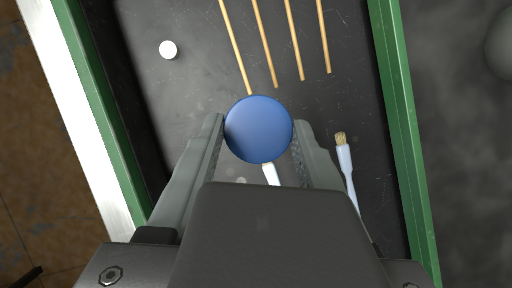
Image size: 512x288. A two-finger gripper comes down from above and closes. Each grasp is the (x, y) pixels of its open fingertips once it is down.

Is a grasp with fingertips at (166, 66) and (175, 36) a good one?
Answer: Yes

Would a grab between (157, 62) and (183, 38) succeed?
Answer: Yes

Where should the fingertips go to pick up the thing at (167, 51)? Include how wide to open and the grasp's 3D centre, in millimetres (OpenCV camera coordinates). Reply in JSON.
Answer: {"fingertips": [[163, 66], [179, 36]], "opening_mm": 43, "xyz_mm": [-110, -120, 322]}

